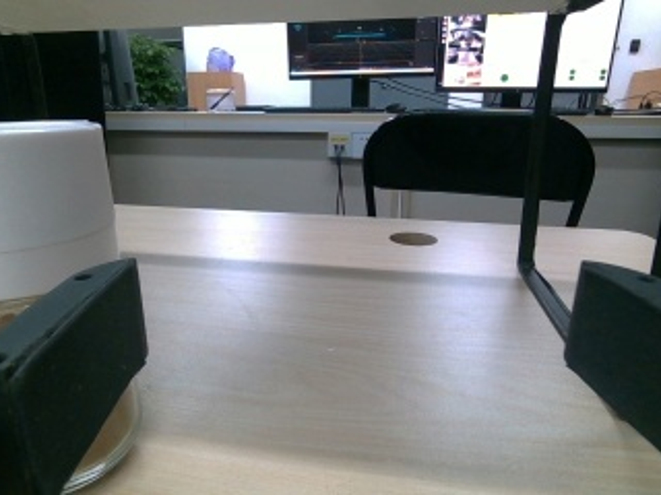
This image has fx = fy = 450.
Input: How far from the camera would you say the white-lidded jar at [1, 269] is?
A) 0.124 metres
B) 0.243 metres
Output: A)
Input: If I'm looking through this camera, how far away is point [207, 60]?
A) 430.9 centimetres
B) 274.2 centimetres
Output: A)
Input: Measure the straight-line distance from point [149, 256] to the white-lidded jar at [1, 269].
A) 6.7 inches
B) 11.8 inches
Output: B)
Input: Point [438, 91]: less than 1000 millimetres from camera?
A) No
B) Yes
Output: A)
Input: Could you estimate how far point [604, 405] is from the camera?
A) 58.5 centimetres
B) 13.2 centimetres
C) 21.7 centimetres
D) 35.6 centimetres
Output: C)
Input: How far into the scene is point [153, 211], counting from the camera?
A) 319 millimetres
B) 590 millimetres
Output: B)
